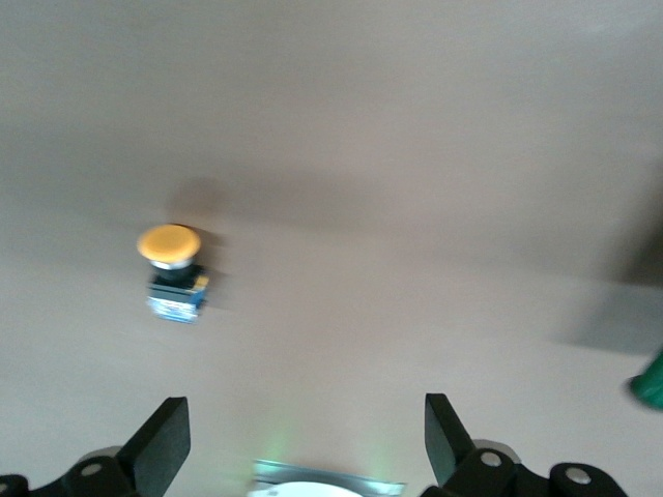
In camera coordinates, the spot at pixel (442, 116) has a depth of 238 millimeters.
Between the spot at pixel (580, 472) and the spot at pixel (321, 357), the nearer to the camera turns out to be the spot at pixel (580, 472).
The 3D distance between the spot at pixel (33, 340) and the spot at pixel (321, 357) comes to 300 millimeters.
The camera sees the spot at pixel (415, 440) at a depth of 449 millimeters.
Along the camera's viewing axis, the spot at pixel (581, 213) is 266 millimeters out.
